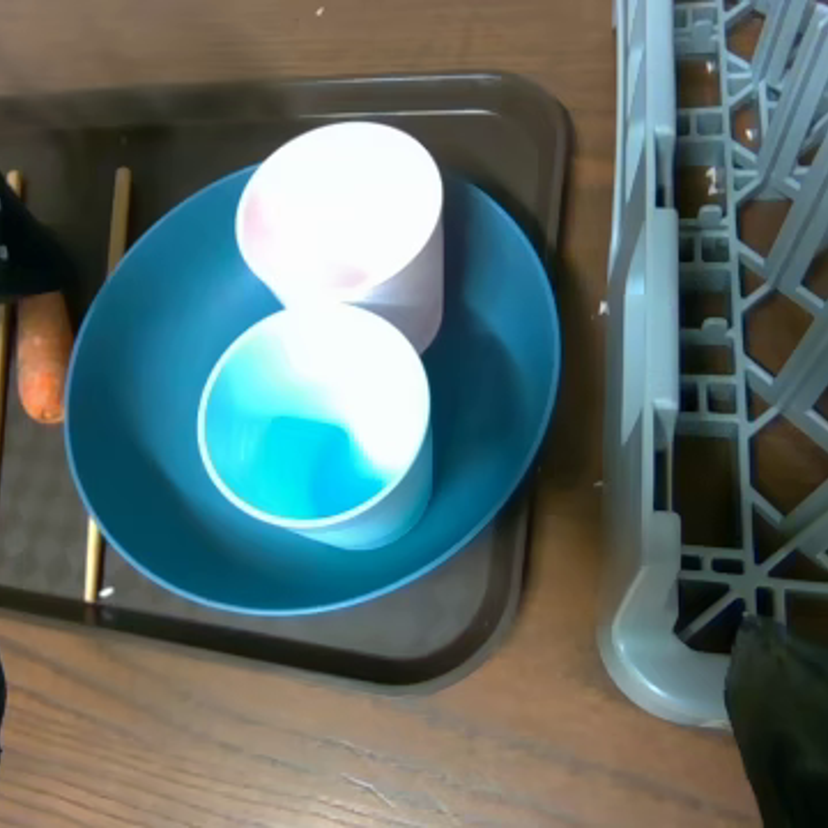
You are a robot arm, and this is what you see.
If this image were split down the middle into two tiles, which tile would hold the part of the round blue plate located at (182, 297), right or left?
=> Left
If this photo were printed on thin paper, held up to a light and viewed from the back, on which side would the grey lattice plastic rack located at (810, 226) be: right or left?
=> Left
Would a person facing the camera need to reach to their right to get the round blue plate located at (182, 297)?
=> Yes
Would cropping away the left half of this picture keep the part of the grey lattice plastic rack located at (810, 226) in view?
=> Yes
